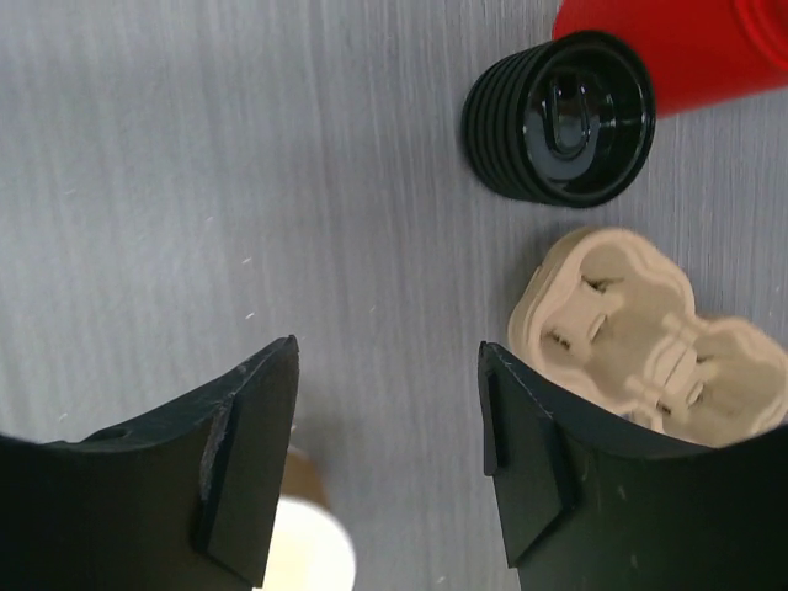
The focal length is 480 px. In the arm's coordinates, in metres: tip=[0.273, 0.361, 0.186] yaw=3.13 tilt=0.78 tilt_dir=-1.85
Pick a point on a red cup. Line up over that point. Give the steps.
Red cup: at (709, 52)
Where the gripper would land: (324, 290)
Error right in the image ≈ 0.167 m
Error up in the image ≈ 0.122 m
Image right, in the arm's axes = (cos(yaw), sin(yaw)) = (cos(3.13), sin(3.13)) = (-1.000, 0.012)
Image up, in the arm's axes = (-sin(yaw), cos(yaw)) = (-0.012, -1.000)
Move = error right * image right + error up * image up = 0.167 * (-1.000, 0.012) + 0.122 * (-0.012, -1.000) = (-0.168, -0.120) m
New position = tip + move = (0.273, 0.361) + (-0.168, -0.120) = (0.105, 0.241) m
Length of the move = sqrt((-0.168)^2 + (-0.120)^2) = 0.206 m
Lined up before the move (within 0.02 m)? 0.206 >= 0.02, so no
